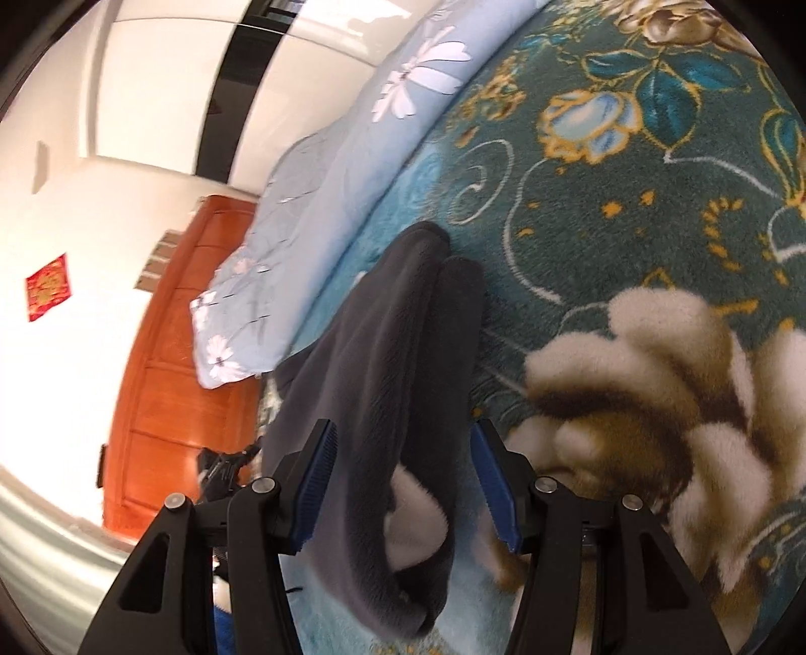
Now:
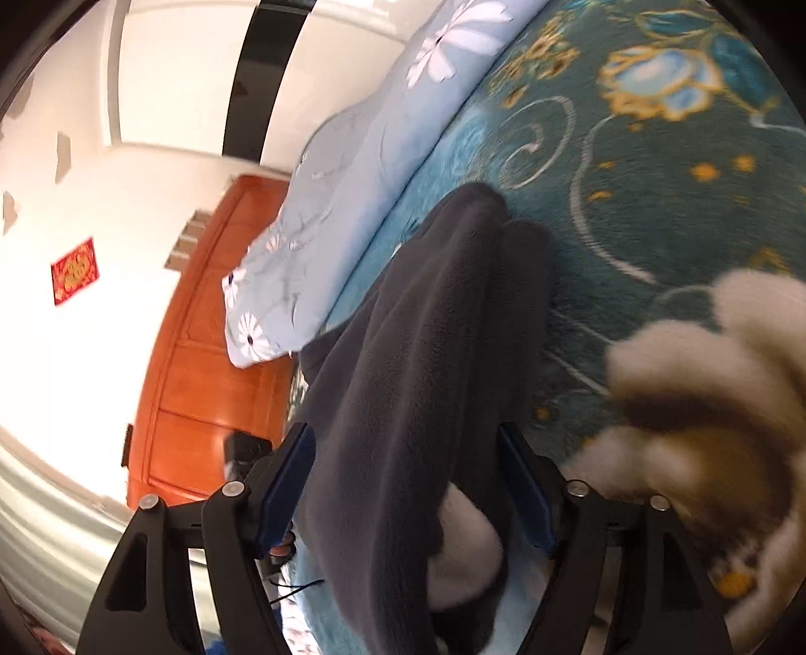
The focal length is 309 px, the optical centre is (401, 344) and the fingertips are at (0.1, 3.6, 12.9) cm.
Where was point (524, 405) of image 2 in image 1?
[461, 407]
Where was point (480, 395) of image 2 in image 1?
[424, 396]
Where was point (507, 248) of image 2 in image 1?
[447, 280]
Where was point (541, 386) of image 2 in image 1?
[475, 391]
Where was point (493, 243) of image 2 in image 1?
[436, 274]
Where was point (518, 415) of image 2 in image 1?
[457, 415]
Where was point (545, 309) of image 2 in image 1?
[478, 329]
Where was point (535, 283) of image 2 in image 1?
[470, 308]
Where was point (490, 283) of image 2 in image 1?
[432, 308]
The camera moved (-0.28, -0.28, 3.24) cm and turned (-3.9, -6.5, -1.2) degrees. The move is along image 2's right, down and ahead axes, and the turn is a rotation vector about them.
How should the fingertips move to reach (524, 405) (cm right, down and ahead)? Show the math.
In image 1: (461, 407)
Lens distortion: too large to triangulate
Depth ≈ 11.5 cm
Right of the camera ≈ 4.9 cm
Down from the camera ≈ 2.4 cm
Offset = (right, down, depth) - fingertips = (4.9, 2.4, 11.5) - (0.1, 3.6, 12.9) = (4.8, -1.2, -1.4) cm
If I closed now, would that point be between the fingertips? maybe
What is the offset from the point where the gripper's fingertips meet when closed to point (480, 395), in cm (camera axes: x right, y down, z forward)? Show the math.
In image 1: (424, 396)
Lens distortion: too large to triangulate
Depth ≈ 11.0 cm
Right of the camera = (x - centre x) × depth / focal length = (480 - 401) × 11.0 / 309 = 2.8 cm
Down from the camera = (y - centre y) × depth / focal length = (395 - 344) × 11.0 / 309 = 1.8 cm
Offset = (right, down, depth) - fingertips = (2.8, 1.8, 11.0) - (0.1, 3.6, 12.9) = (2.7, -1.8, -1.9) cm
If I closed now, would that point be between the fingertips? no
